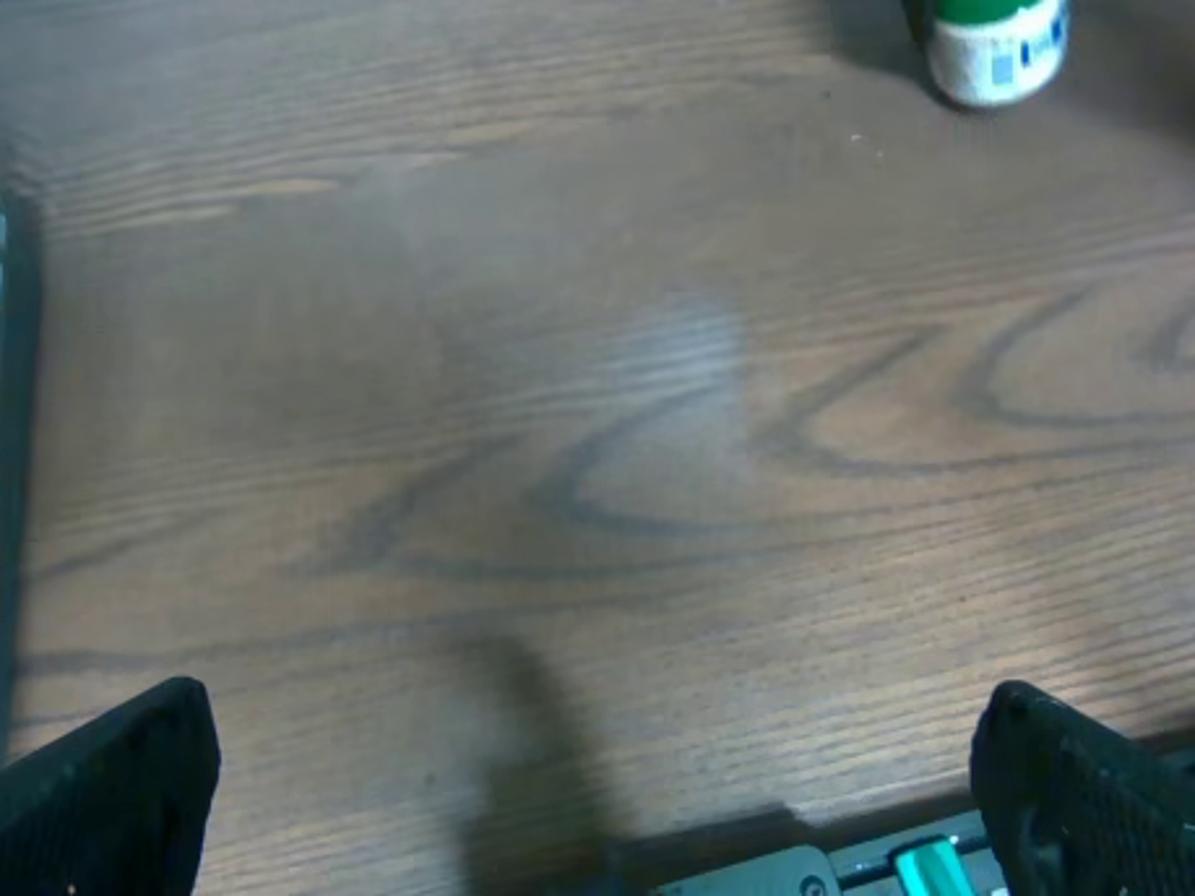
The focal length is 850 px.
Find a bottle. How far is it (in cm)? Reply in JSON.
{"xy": [1001, 1], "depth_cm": 40.5}
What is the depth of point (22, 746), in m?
0.362
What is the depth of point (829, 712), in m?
0.355
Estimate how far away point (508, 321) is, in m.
0.439
